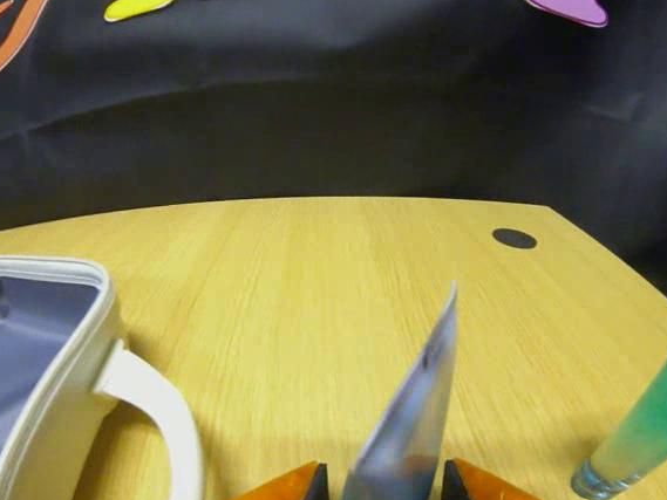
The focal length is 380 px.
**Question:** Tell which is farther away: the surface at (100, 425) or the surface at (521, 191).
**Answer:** the surface at (521, 191)

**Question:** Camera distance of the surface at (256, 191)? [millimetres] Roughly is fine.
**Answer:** 475 mm

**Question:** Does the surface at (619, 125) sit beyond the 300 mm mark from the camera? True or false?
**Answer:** true

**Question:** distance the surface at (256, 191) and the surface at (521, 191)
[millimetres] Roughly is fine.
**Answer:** 358 mm

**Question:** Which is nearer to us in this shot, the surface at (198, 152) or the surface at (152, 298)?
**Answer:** the surface at (152, 298)

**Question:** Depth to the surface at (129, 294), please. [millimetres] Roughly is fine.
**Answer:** 289 mm

